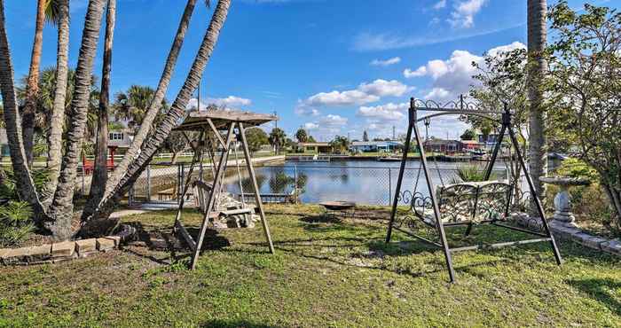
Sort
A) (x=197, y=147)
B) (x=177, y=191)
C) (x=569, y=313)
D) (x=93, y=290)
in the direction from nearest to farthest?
(x=569, y=313)
(x=93, y=290)
(x=197, y=147)
(x=177, y=191)

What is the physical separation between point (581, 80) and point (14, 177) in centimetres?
822

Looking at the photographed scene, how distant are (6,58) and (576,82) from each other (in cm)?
809

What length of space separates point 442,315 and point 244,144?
9.51 feet

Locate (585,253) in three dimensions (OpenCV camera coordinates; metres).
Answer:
(3.63, 1.18, 4.16)

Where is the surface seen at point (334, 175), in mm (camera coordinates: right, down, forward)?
(1541, 756, 19891)

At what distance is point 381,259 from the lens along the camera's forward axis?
160 inches

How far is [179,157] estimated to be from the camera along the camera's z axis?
113ft

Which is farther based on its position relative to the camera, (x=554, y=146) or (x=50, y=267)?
(x=554, y=146)

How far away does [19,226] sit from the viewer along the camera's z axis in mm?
4266

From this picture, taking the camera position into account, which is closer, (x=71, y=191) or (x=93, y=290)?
(x=93, y=290)

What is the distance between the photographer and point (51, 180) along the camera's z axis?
4762mm

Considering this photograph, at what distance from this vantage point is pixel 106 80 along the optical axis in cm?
586

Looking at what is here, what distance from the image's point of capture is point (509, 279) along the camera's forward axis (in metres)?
3.37

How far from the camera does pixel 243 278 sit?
3418mm

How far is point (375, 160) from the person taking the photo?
42688 millimetres

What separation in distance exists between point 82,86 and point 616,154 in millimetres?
7557

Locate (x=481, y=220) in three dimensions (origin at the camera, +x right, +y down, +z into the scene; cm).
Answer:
(225, 74, 415)

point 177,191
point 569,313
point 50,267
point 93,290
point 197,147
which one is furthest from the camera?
point 177,191

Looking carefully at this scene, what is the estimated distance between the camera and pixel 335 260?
4055 mm

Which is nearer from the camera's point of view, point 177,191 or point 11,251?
point 11,251

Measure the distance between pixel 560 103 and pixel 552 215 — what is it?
92.8 inches

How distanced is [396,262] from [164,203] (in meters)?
6.93
